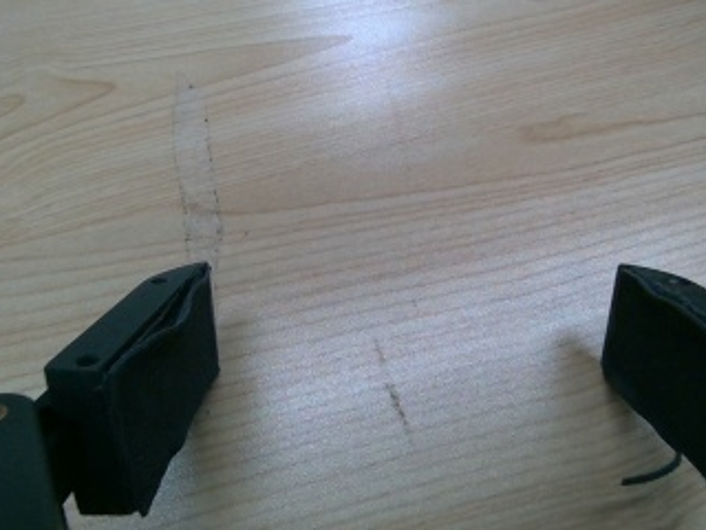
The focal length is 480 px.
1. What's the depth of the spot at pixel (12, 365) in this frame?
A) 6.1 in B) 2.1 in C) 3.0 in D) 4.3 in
D
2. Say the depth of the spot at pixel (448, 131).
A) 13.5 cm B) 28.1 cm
A
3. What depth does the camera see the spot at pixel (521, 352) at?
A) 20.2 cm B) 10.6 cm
B
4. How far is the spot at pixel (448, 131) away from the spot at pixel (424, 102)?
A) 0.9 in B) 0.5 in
B
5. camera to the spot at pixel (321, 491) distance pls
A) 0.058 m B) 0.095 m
B
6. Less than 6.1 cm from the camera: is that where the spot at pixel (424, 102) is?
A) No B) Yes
A
